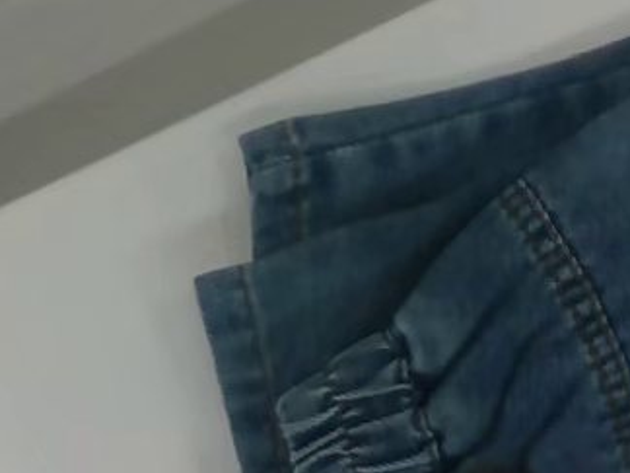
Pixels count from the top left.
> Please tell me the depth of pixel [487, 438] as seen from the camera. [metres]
Approx. 0.382 metres.
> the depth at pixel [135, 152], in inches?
Approx. 16.9 inches.
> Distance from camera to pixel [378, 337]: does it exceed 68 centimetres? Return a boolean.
False
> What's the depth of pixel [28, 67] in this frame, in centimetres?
Approx. 44.0 centimetres.
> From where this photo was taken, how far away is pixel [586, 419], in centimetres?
Approx. 37.1 centimetres.
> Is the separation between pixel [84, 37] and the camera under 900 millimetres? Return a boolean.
True
